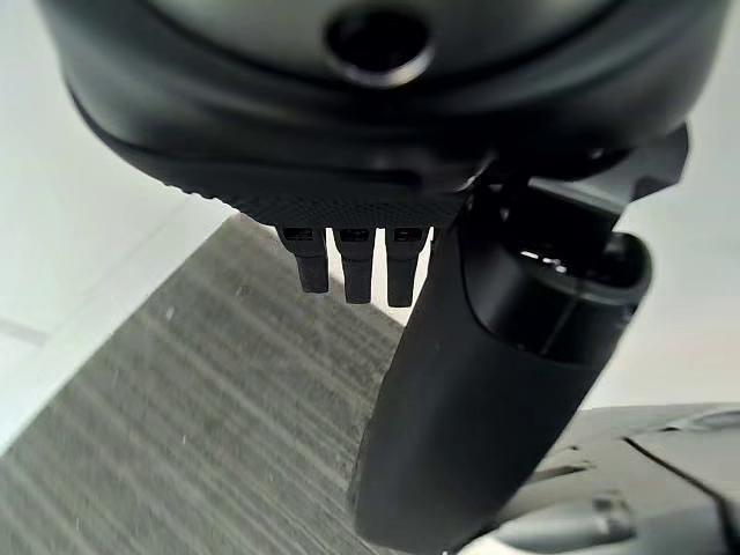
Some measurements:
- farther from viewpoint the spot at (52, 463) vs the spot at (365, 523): The spot at (52, 463).
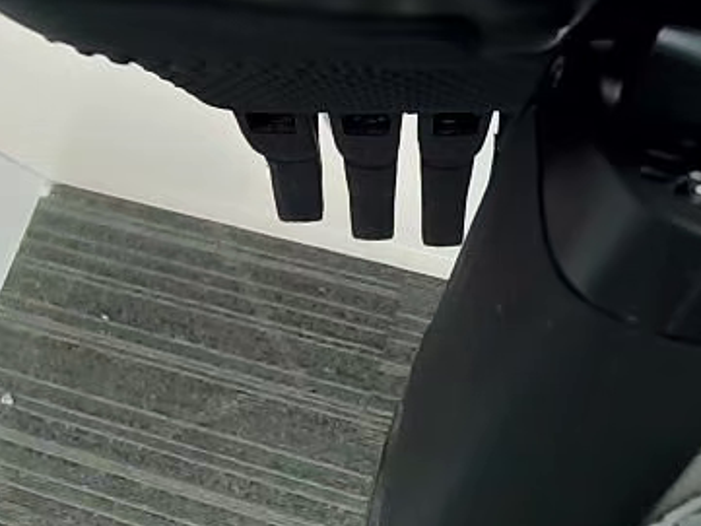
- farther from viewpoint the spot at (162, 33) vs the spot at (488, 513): The spot at (488, 513).
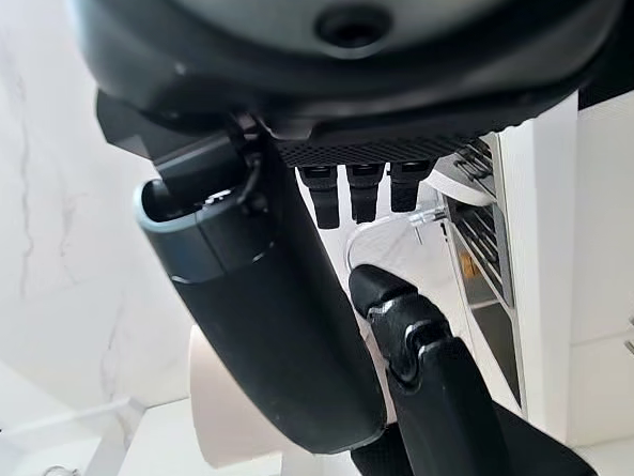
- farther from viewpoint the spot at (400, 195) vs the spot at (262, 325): The spot at (400, 195).
